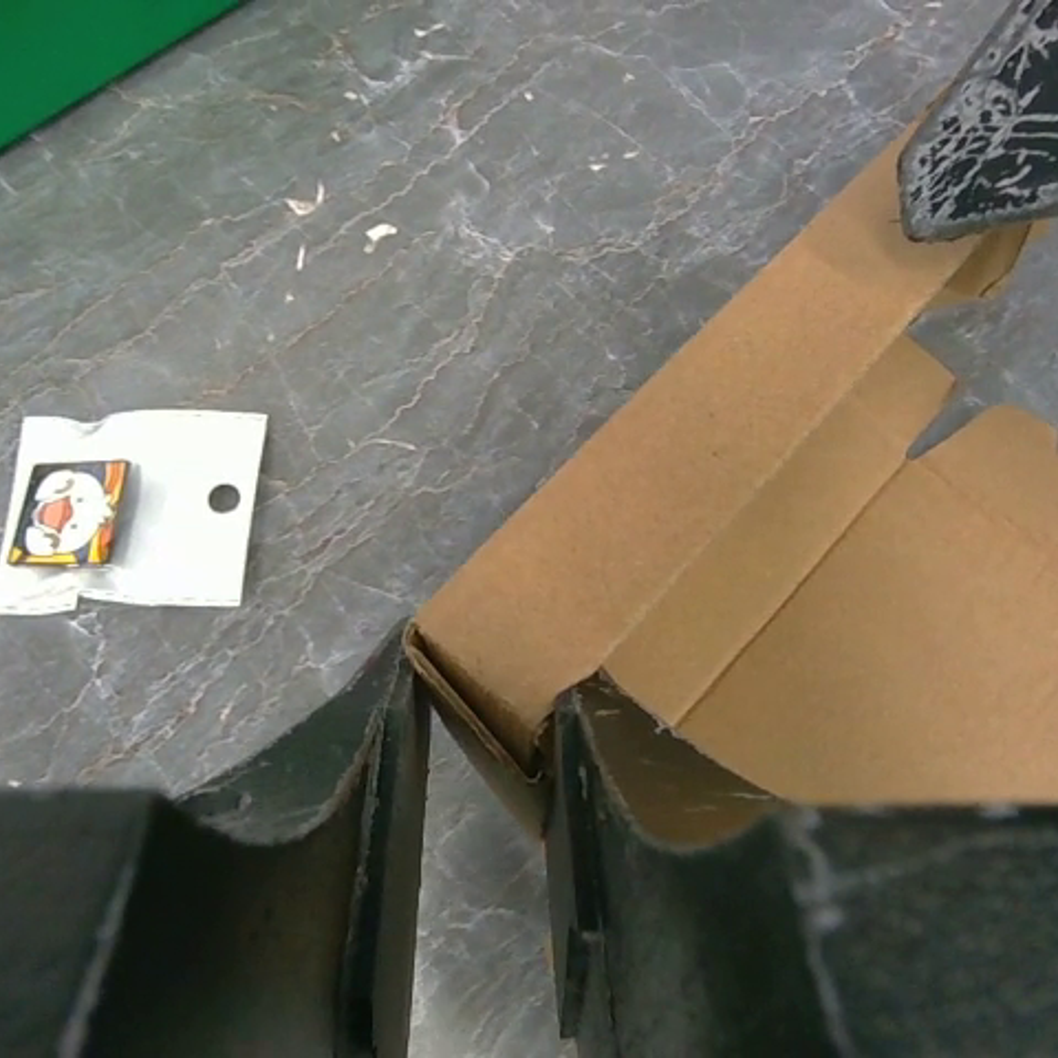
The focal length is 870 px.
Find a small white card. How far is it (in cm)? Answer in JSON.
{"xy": [184, 505], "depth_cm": 20.8}
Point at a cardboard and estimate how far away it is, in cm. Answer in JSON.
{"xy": [865, 622], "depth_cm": 19.2}
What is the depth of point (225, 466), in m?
0.212
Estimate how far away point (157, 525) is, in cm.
20.7
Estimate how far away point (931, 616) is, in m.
0.192
